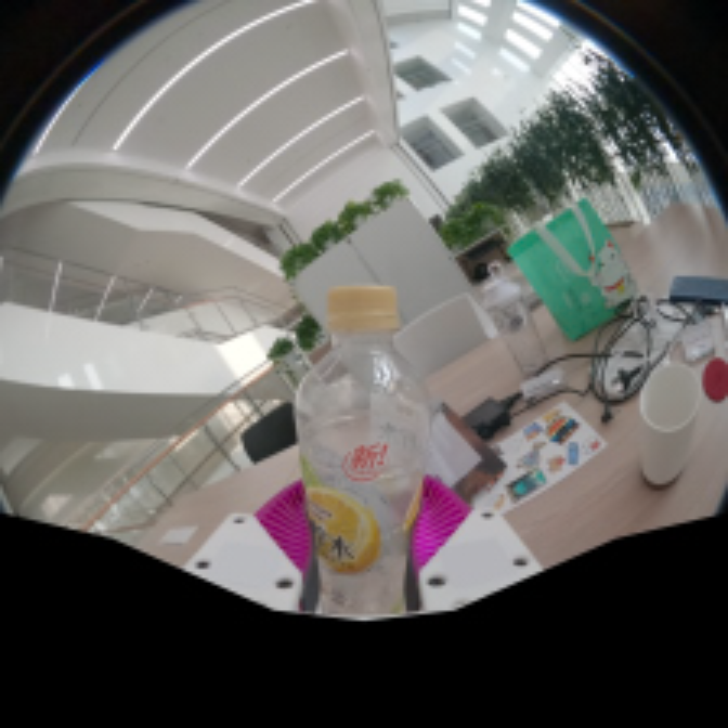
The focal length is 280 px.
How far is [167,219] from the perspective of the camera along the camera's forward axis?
162.74 inches

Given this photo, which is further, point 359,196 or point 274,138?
point 359,196

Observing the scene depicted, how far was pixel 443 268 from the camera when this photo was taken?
8.846 feet

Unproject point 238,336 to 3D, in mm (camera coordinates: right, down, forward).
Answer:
(-2370, -493, 5003)

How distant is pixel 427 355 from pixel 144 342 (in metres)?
3.87

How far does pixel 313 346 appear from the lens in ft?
11.27

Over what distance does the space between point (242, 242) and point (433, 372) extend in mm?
7116

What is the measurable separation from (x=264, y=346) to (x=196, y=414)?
2.06 meters

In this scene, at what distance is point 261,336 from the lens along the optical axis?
18.412 feet

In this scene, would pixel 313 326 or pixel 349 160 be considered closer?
pixel 313 326

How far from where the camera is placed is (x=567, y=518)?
226mm

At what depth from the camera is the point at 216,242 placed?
5.25m

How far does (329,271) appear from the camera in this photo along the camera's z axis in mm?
2922

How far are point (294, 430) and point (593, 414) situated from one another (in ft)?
4.88

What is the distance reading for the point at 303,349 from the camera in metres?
3.46

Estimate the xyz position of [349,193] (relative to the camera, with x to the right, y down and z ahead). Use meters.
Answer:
(-0.432, -4.870, 7.160)

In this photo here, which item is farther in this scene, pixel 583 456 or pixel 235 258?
pixel 235 258
